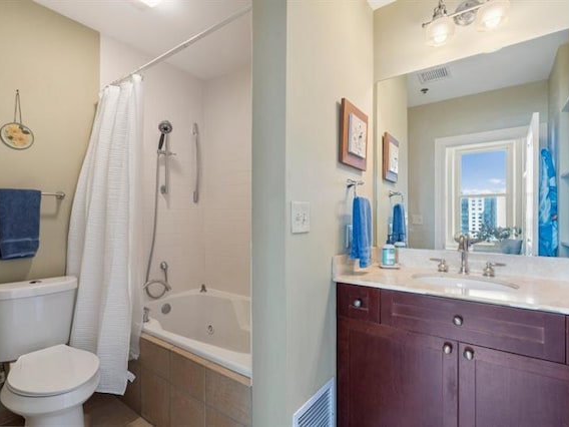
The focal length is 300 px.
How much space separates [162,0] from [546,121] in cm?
224

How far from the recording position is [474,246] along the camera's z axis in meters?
1.66

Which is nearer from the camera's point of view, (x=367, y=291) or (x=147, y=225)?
(x=367, y=291)

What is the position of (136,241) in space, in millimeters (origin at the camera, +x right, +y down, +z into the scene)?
(-913, 170, 1862)

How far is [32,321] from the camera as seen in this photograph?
5.37 feet

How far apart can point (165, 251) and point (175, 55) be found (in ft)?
5.29

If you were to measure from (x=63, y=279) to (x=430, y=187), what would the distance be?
2.29 meters

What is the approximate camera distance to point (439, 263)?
5.73ft

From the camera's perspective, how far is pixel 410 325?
130 cm

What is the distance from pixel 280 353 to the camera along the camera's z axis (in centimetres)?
121

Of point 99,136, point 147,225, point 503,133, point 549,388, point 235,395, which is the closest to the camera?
point 549,388

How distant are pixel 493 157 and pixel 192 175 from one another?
228cm

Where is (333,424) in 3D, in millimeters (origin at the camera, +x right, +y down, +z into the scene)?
(240, 1040, 1484)

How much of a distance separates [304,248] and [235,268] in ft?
4.74

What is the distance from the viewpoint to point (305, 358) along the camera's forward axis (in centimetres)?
128

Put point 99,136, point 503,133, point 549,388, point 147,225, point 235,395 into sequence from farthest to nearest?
point 147,225 → point 99,136 → point 503,133 → point 235,395 → point 549,388

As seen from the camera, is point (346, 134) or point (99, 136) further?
point (99, 136)

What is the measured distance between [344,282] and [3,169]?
2.01 meters

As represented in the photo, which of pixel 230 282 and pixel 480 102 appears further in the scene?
pixel 230 282

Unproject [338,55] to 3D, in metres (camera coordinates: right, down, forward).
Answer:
(0.27, -0.81, 1.54)

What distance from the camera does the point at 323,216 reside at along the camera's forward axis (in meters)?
1.42

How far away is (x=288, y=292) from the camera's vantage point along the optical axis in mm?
1196

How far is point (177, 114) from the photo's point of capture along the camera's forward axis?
2644 mm
